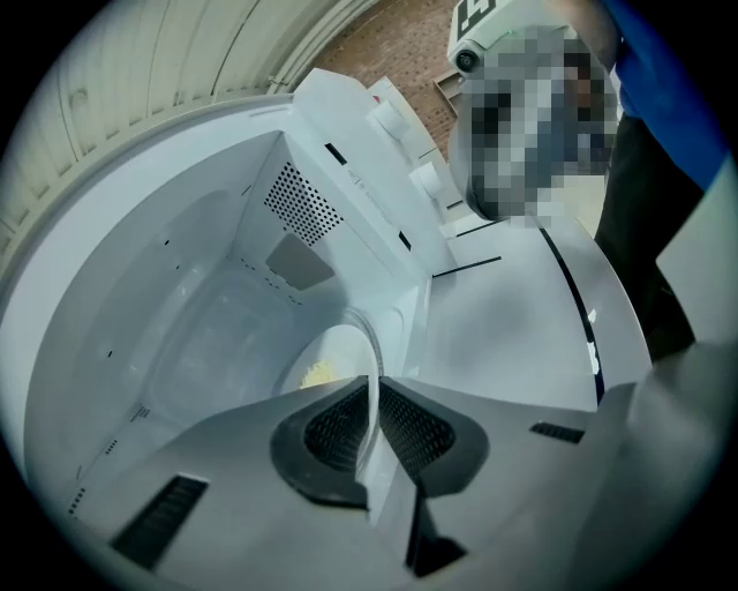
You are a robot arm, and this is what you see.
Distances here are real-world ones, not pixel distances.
Measure the straight-line distance from the point at (522, 308) to the point at (355, 300). Use a full sentence. The point at (522, 308) and the point at (355, 300) are 18.9 centimetres apart.
the depth at the point at (348, 133)? Use a full sentence. Looking through the camera, the point at (348, 133) is about 11.2 centimetres away.
Quick sanity check: the point at (341, 196) more than 20 centimetres out from the camera? True or false? false
